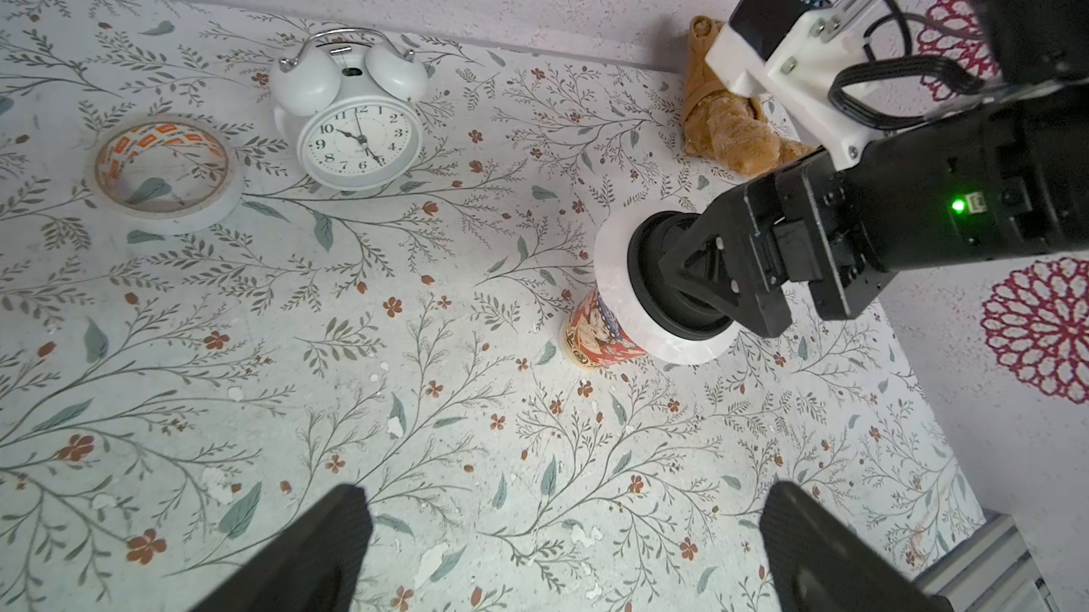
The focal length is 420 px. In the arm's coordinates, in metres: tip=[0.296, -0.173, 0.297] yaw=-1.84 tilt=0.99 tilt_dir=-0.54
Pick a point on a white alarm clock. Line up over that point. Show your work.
White alarm clock: at (347, 87)
Going straight down, the gripper lands at: (439, 497)
Offset right in the picture ~ -0.113 m
Offset up in the picture ~ 0.255 m
Picture right, in the arm's axes = (cos(yaw), sin(yaw)) = (cos(-1.84), sin(-1.84)) = (-0.266, -0.964)
Picture up, in the arm's axes = (-sin(yaw), cos(yaw)) = (0.964, -0.266)
Move = offset right * picture right + offset up * picture up = -0.113 * (-0.266, -0.964) + 0.255 * (0.964, -0.266) = (0.276, 0.041) m
New position = tip + move = (0.296, -0.173) + (0.276, 0.041) = (0.572, -0.132) m
Distance to move = sqrt(0.276**2 + 0.041**2) = 0.279 m
Lined up before moving (within 0.02 m)? 0.279 >= 0.02, so no
